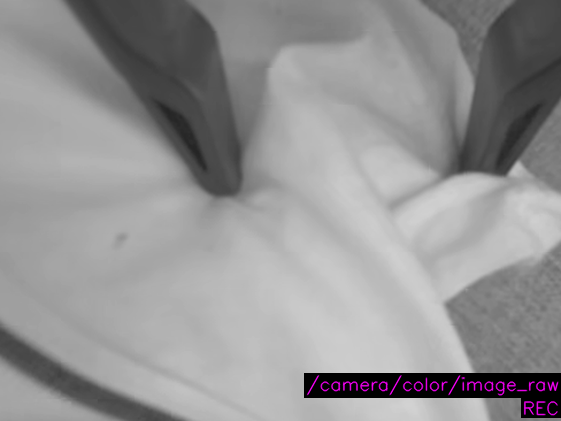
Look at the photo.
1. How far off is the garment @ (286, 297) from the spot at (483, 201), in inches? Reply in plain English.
Estimated: 1.5 inches.
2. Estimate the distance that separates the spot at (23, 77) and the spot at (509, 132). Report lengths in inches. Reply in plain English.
I get 3.0 inches.
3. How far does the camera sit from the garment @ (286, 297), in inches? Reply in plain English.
The camera is 3.5 inches from the garment @ (286, 297).
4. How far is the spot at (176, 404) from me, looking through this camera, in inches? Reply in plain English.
3.4 inches from the camera.
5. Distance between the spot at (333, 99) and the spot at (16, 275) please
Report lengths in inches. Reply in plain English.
That's roughly 2.2 inches.
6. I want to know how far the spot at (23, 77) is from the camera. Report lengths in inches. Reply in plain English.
Roughly 3.6 inches from the viewpoint.
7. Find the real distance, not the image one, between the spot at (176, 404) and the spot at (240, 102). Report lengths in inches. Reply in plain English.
I get 1.9 inches.
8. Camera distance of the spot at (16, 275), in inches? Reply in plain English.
3.5 inches, roughly.
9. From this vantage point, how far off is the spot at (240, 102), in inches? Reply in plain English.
I'd estimate 3.8 inches.
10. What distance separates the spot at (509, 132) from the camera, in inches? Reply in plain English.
Maybe 3.4 inches.
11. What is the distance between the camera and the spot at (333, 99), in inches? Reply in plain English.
Maybe 3.7 inches.
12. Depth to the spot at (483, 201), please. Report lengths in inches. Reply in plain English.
It's roughly 3.7 inches from the lens.
